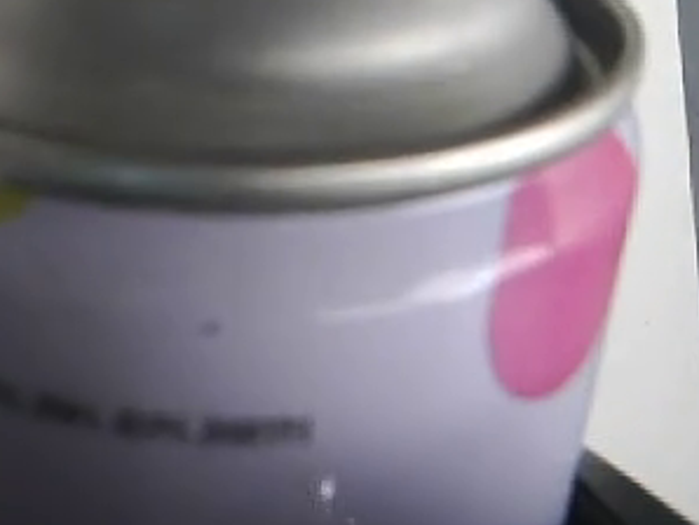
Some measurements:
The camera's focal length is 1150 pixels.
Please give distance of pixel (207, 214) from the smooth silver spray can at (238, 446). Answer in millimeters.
15 mm

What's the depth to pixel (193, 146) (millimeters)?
67 mm

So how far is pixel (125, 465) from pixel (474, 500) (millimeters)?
25 mm

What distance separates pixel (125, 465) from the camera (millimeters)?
69 mm

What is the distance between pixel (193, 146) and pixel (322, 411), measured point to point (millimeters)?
18 mm

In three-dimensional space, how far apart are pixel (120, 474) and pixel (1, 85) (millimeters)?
25 mm

